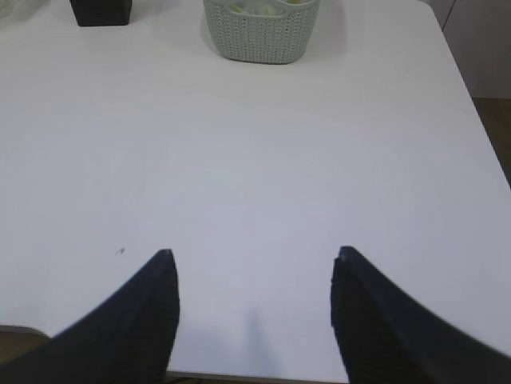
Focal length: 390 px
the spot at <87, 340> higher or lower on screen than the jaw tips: lower
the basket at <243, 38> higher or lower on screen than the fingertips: higher
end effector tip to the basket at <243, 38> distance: 0.43 m
